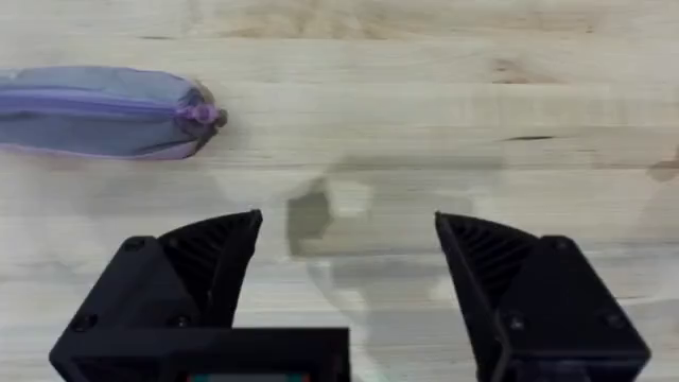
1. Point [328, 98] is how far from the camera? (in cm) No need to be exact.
About 41 cm
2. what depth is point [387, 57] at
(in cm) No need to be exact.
About 41 cm
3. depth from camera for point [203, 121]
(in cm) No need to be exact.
About 37 cm
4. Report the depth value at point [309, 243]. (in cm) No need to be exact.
About 41 cm
